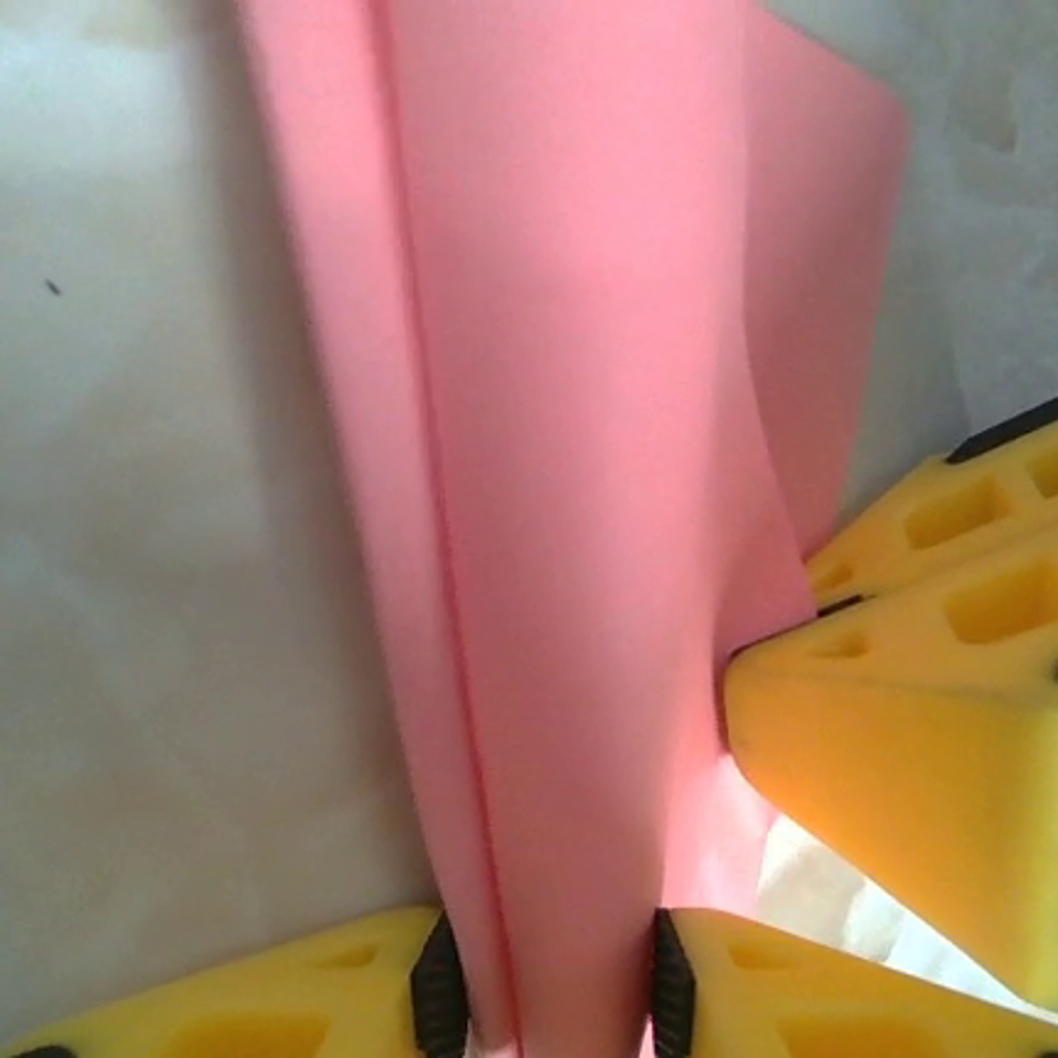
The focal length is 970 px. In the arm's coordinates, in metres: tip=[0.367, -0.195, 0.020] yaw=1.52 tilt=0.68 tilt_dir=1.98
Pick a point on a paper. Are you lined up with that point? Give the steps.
Paper: pixel (562, 493)
Spot straight below the gripper: (546, 946)
Offset right in the picture ≈ 0.000 m
Offset up in the picture ≈ 0.045 m
Picture right, in the arm's axes = (cos(yaw), sin(yaw)) = (cos(1.52), sin(1.52)) = (0.051, 0.999)
Picture up, in the arm's axes = (-sin(yaw), cos(yaw)) = (-0.999, 0.051)
Move = offset right * picture right + offset up * picture up = 0.000 * (0.051, 0.999) + 0.045 * (-0.999, 0.051) = (-0.045, 0.002) m
New position = tip + move = (0.367, -0.195) + (-0.045, 0.002) = (0.322, -0.193) m
Distance to move = sqrt((-0.045)^2 + 0.002^2) = 0.045 m
Lined up (within 0.02 m)? 0.045 >= 0.02, so no
